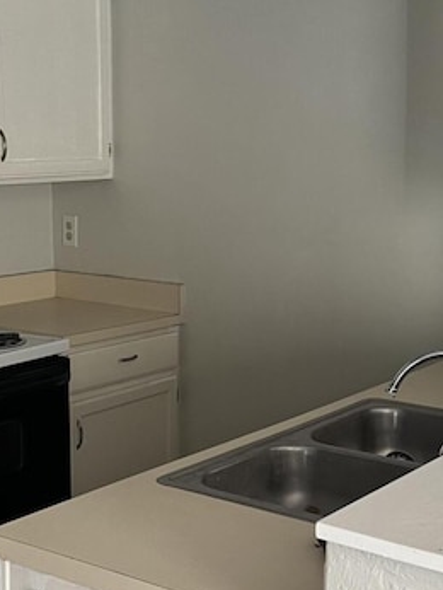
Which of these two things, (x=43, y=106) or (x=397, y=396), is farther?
(x=43, y=106)

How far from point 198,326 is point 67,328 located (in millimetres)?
480

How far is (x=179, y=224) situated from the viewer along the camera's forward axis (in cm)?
392

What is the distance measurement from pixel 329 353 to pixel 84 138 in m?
1.13

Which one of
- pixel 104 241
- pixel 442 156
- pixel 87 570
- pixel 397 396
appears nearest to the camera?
pixel 87 570

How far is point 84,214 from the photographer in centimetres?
420

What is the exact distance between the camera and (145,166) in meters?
3.99

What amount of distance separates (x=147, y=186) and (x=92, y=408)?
0.83 meters

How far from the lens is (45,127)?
377 centimetres

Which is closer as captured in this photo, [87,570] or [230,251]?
[87,570]

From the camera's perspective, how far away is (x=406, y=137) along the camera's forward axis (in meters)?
3.39

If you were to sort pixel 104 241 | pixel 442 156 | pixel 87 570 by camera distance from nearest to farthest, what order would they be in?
pixel 87 570 < pixel 442 156 < pixel 104 241

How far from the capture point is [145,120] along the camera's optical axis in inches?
156

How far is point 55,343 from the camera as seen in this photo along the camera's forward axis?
340cm

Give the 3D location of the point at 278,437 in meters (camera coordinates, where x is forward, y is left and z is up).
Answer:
(2.36, -0.12, -0.29)

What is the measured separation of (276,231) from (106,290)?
2.54 feet

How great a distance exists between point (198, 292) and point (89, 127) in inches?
26.9

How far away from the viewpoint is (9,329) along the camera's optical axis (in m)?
3.63

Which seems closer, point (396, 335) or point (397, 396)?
point (397, 396)

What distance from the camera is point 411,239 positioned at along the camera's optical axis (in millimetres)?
3421

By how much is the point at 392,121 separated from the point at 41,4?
1204 mm

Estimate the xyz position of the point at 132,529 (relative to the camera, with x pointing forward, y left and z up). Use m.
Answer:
(1.78, 0.14, -0.37)

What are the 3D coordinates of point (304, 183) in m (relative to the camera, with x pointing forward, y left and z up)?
(3.61, -0.26, 0.35)
